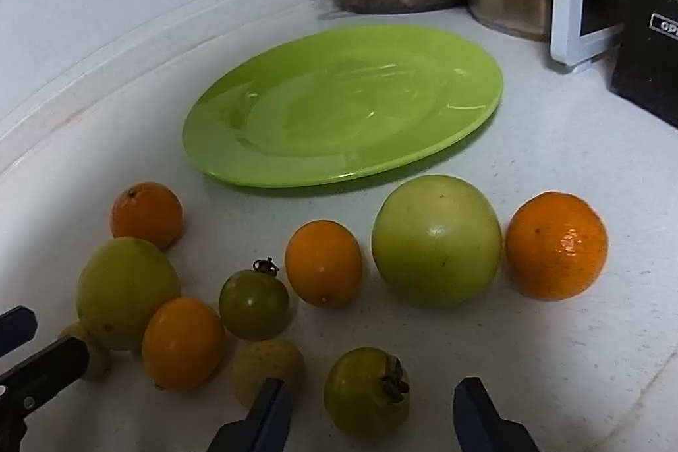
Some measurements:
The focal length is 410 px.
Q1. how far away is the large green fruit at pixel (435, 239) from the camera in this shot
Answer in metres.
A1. 0.134 metres

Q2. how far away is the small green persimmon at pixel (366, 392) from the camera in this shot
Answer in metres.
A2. 0.120 metres

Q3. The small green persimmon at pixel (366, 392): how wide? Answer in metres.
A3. 0.027 metres

